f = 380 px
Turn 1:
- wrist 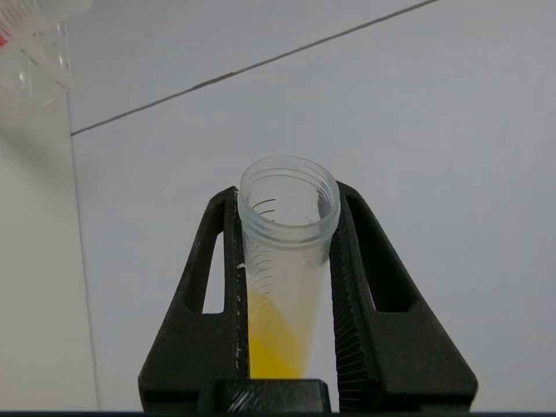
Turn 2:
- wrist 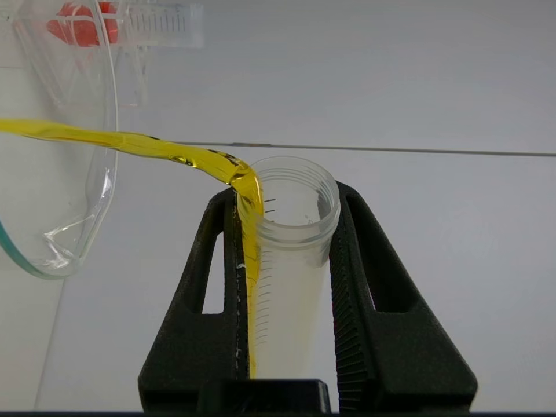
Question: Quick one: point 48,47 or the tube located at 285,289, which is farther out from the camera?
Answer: Point 48,47, by depth.

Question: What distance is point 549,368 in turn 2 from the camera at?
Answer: Its depth is about 0.337 meters.

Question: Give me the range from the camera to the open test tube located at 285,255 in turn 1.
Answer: 0.110 meters, roughly.

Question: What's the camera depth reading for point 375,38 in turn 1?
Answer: I'd estimate 0.363 meters.

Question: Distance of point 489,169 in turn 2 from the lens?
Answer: Estimated at 0.429 meters.

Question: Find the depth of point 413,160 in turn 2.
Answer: It's about 0.429 meters away.

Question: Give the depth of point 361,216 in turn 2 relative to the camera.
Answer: Around 0.153 meters.

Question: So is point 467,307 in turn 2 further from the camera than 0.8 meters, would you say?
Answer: no

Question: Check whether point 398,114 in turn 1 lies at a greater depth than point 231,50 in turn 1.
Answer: no

